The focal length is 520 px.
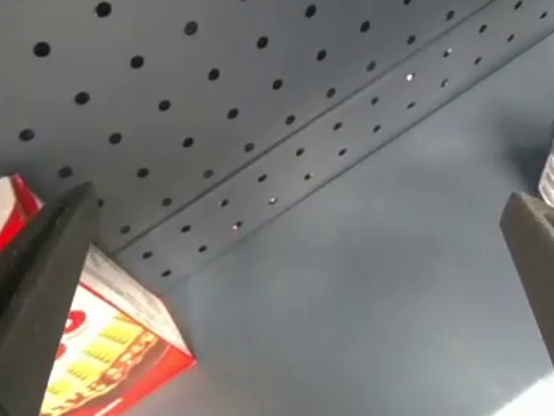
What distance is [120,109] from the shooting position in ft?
0.665

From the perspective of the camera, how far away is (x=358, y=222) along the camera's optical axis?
296mm

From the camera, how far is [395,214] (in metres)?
0.293

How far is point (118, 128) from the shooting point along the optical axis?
0.683 feet

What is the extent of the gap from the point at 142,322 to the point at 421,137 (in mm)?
196

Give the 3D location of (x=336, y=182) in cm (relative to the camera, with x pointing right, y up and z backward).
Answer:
(3.6, 1.5, -31.4)

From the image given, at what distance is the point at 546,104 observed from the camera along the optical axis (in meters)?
0.312

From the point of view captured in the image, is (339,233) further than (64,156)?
Yes

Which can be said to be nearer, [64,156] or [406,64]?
[64,156]

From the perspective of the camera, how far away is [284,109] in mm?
256

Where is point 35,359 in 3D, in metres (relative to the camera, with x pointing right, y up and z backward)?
(-0.043, -0.027, -0.091)

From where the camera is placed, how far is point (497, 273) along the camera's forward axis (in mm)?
264

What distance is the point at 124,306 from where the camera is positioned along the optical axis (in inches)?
8.32

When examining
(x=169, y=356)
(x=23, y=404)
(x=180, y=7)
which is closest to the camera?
(x=23, y=404)

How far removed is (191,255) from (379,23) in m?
0.152

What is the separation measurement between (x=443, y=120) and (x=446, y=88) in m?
0.019

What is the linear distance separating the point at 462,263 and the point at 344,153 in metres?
0.089

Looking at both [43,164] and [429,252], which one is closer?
[43,164]

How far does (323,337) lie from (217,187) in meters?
0.093

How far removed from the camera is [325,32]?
237 mm

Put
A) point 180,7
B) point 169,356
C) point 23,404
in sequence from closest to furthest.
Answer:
1. point 23,404
2. point 180,7
3. point 169,356

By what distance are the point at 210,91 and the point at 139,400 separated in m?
0.161

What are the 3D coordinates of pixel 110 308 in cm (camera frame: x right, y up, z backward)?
(-6.4, -3.9, -19.9)
